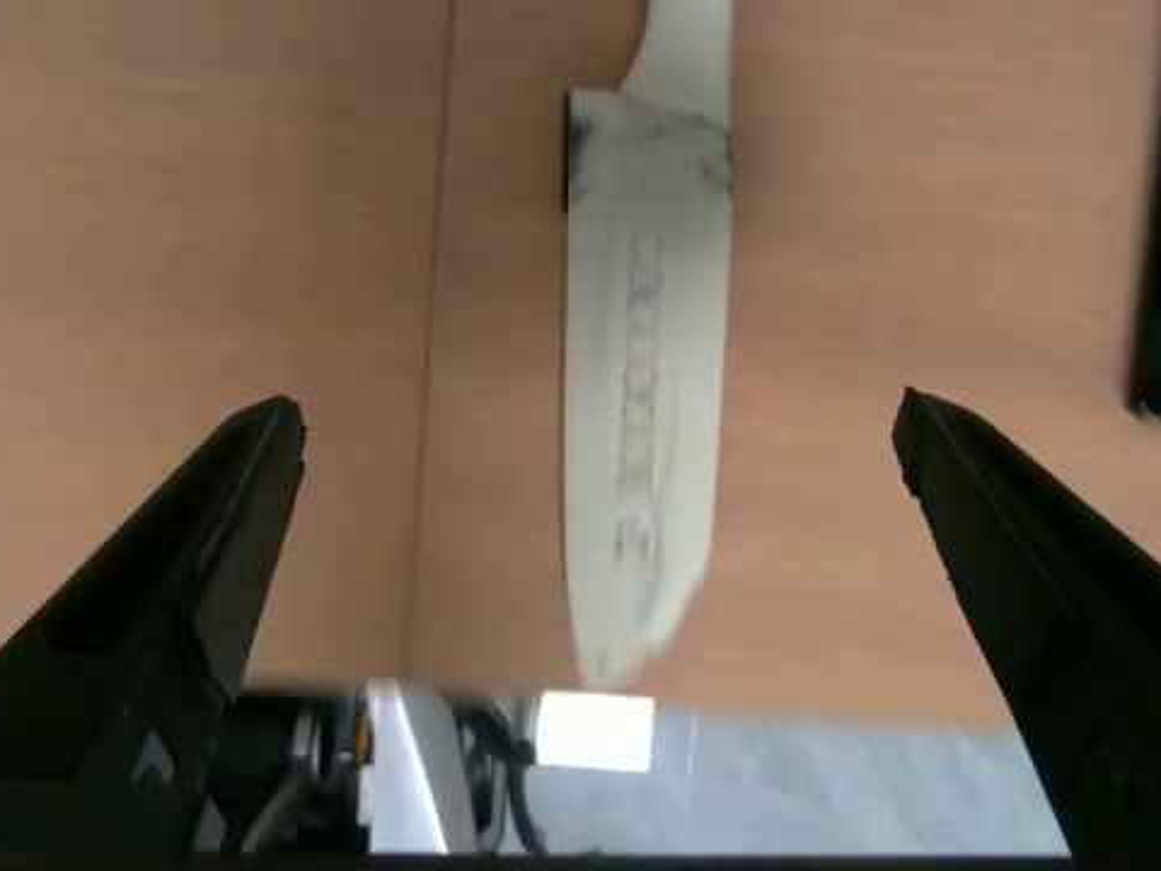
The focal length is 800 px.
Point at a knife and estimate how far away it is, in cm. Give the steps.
Location: (642, 364)
Opposite edges: (567, 343), (724, 345)
Span in pixels = sqrt((724 - 567)**2 + (345 - 343)**2) = 157 px
Real span ~ 4.3 cm
Depth = focal length * real span / span in pixels = 800 * 4.3 / 157 = 21.9 cm
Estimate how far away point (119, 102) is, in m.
0.215
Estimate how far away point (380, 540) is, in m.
0.224
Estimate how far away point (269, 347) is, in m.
0.220
